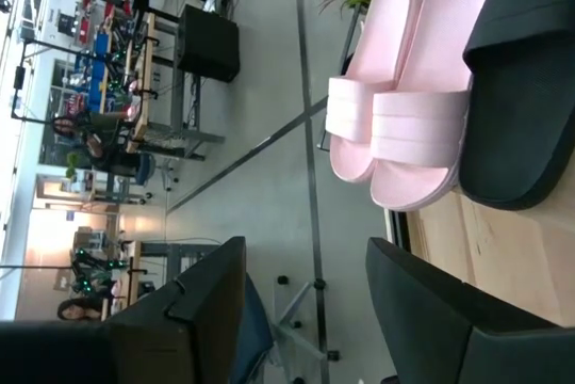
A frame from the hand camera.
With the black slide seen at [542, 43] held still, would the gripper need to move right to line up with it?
Yes

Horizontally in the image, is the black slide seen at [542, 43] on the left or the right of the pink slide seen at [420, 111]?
Right

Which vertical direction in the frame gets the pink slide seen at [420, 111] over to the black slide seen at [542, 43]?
Up

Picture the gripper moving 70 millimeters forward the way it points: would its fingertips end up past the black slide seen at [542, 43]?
No

